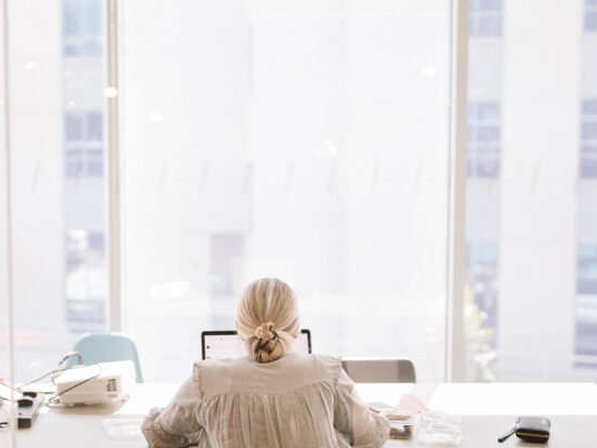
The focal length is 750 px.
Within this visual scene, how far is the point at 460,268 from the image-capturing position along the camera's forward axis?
11.4 feet

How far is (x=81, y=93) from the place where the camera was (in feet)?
11.4

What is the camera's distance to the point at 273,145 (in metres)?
3.49

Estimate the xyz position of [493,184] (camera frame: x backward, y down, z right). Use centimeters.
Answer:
(-348, -18, 89)

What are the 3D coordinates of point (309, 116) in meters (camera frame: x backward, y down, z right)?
(-3.49, -0.49, 0.05)

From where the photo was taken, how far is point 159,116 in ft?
11.5

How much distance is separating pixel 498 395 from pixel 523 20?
69.8 inches

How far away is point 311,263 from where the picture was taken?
351cm

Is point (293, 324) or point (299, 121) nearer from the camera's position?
point (293, 324)

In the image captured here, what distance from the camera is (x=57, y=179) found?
3.48 m

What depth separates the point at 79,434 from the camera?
2.07m

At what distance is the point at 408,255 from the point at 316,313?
0.51m

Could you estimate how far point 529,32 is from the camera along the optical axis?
345cm

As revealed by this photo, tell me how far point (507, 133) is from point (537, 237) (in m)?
0.49

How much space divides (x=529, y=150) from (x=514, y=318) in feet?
2.52

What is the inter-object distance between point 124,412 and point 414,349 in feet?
5.34

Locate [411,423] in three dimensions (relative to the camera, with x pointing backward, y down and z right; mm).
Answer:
(-2132, 571, 323)

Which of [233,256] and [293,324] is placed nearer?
[293,324]

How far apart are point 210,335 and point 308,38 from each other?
5.10ft

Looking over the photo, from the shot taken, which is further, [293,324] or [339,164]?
[339,164]

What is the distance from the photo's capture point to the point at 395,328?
11.5 feet
